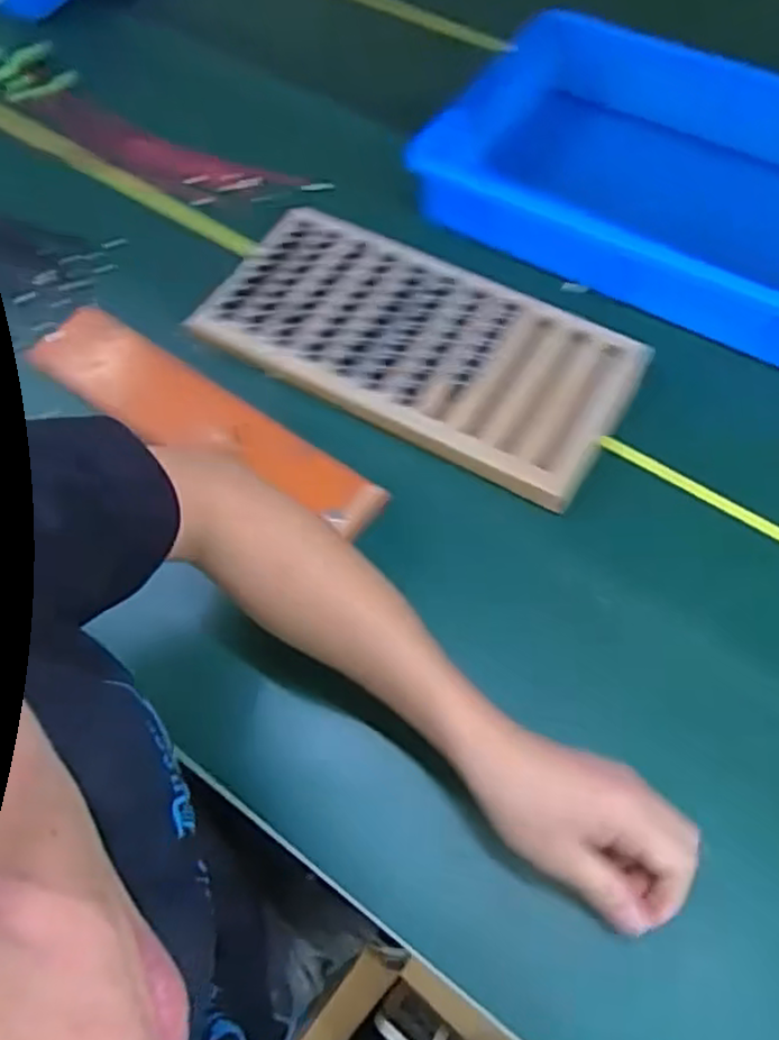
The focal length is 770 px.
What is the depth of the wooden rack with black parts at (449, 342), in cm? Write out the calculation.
Edge pixels: (242, 259), (606, 437)
Actual span ≈ 34.9 cm
Apparent span = √((606 − 242)² + (437 − 259)²) = 405 px
Depth = focal length × actual span / apparent span = 770 × 34.9 / 405 = 66.4 cm
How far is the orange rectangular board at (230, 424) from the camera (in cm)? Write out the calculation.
Edge pixels: (55, 330), (365, 528)
Actual span ≈ 30.3 cm
Apparent span = √((365 − 55)² + (528 − 330)²) = 368 px
Depth = focal length × actual span / apparent span = 770 × 30.3 / 368 = 63.4 cm
